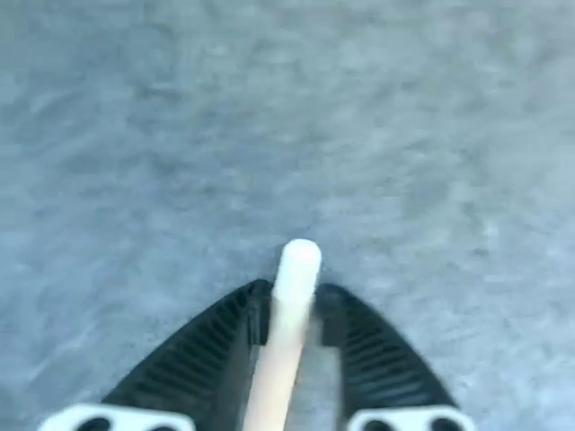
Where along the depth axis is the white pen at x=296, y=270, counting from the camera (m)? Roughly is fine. 0.12
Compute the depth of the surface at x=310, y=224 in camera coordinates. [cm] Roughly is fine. 12
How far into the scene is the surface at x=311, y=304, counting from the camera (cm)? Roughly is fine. 12
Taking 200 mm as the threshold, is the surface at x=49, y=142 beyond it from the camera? Nope.
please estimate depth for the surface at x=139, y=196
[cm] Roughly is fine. 12
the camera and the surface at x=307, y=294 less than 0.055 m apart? Nope.
